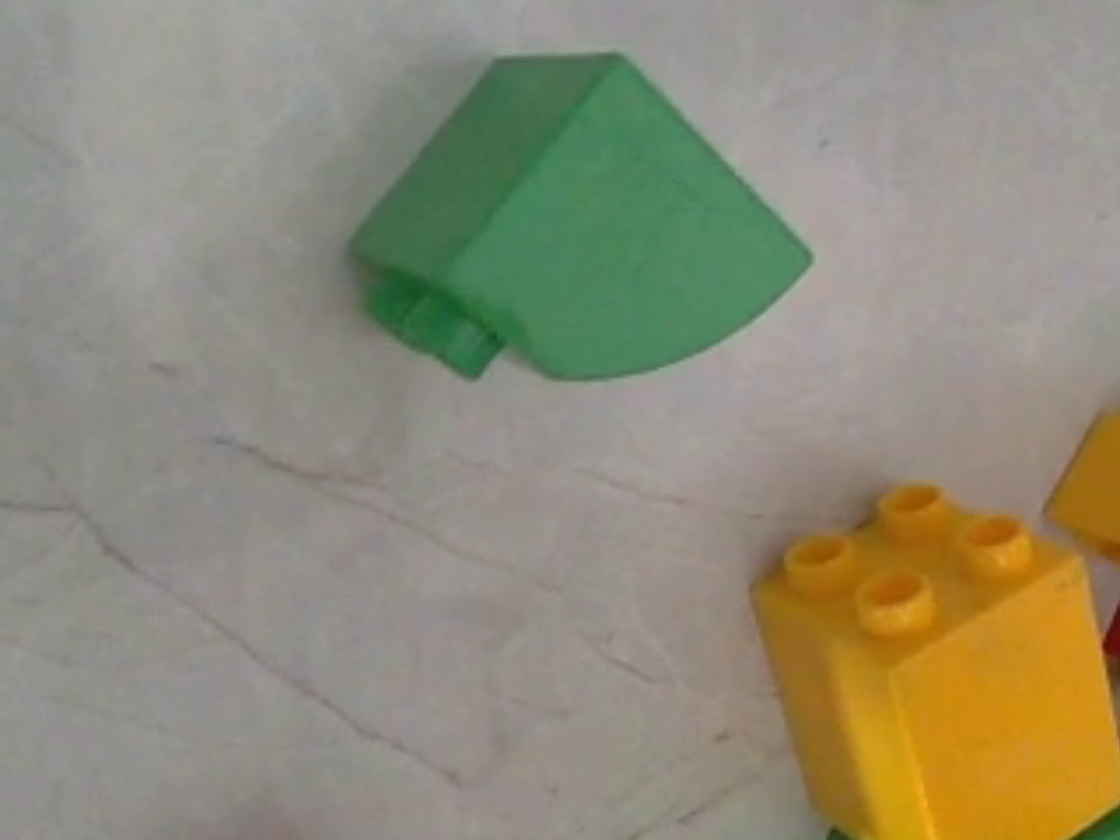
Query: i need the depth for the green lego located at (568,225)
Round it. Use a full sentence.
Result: The distance between the lens and the green lego located at (568,225) is 13cm.
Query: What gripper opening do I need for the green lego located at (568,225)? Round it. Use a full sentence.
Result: The real-world width of the green lego located at (568,225) is close to 3cm.
